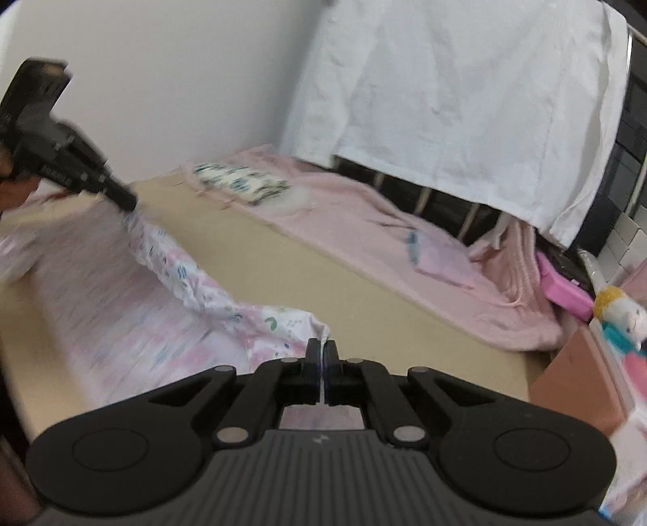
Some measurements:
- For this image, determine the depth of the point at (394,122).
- 634 mm.
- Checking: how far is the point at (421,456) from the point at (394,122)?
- 720 mm.
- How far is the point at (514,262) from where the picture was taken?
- 532 mm.
